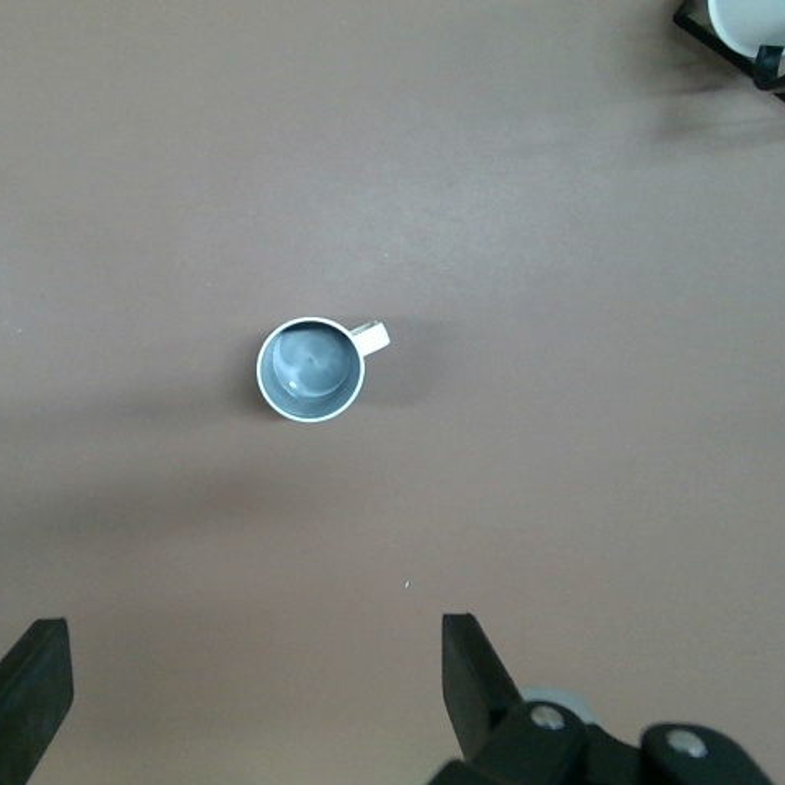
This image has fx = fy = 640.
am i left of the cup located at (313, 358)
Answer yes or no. Yes.
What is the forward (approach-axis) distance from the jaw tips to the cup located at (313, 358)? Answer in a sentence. Ignoring sideways offset, the cup located at (313, 358) is ahead of the fingertips along the approach axis by 42.3 cm.
